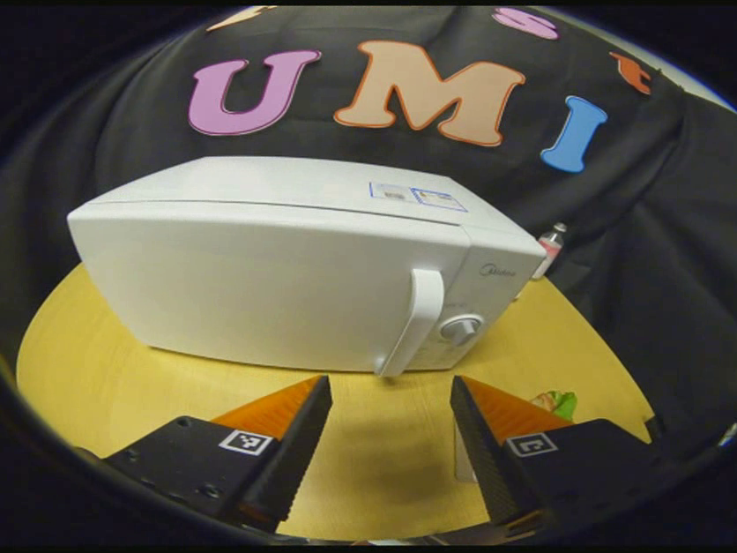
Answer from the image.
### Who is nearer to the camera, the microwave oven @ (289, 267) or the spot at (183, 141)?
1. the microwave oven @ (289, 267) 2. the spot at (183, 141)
1

